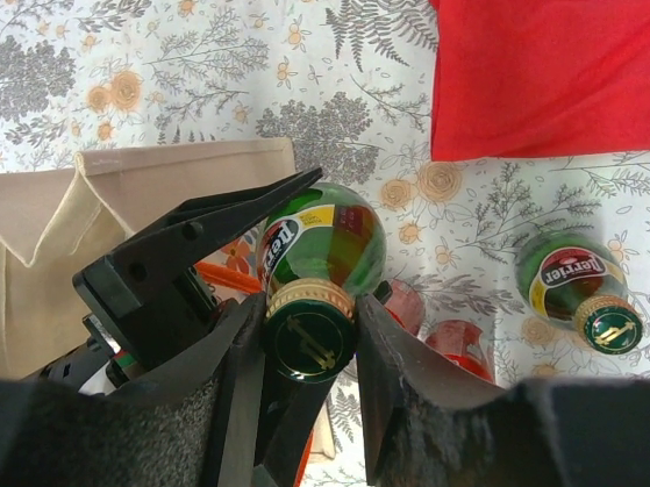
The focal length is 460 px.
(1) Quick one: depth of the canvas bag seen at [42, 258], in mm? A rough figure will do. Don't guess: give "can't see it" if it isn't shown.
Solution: It's roughly 253 mm from the lens.
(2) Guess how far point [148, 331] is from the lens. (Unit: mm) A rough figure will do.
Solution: About 167 mm from the camera.
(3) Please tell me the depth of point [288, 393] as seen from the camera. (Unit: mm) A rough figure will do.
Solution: Looks like 203 mm.
